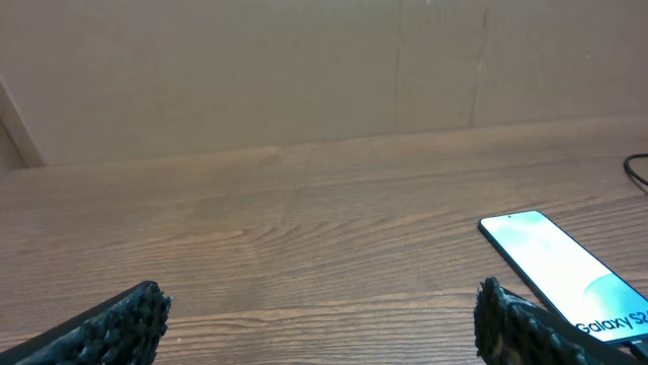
Quick check: fingertips to the phone, along the approach axis, how far? In m, please.
0.141 metres
In this picture, the phone is left of the gripper or right?
right
